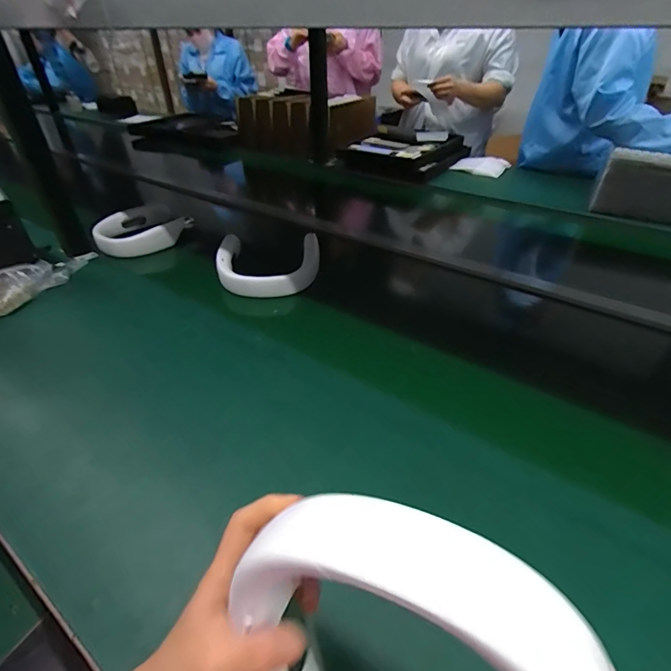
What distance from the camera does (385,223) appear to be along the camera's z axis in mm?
2036

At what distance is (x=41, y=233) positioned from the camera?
94.2 centimetres

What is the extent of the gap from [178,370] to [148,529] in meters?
0.269

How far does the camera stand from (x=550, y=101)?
4.212 feet

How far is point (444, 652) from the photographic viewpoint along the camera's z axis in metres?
0.300

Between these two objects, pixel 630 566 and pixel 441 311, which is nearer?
pixel 630 566

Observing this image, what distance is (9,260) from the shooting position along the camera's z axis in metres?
0.768

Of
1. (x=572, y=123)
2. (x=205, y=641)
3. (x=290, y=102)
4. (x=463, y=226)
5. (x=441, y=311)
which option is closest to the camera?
(x=205, y=641)

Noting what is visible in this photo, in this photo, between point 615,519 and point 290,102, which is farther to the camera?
point 290,102

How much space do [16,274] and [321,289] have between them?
1.208m

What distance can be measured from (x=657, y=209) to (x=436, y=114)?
84.0 centimetres

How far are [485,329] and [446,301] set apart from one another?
236 millimetres

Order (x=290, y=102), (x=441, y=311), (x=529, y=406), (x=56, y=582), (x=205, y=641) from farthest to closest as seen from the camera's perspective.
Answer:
(x=441, y=311)
(x=290, y=102)
(x=529, y=406)
(x=56, y=582)
(x=205, y=641)

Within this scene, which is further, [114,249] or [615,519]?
[114,249]

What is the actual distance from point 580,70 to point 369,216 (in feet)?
3.193

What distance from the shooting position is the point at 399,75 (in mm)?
1712

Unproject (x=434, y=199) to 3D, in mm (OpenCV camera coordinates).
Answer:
(393, -539, 1574)

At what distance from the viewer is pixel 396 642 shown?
309mm

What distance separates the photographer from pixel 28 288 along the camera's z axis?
705mm

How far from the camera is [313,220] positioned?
54.00 inches

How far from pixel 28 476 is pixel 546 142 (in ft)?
5.244

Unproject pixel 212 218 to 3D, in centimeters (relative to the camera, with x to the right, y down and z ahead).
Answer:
(-38.5, -36.6, 124.4)

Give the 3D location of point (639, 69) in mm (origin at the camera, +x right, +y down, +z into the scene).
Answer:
(848, -743, 1111)
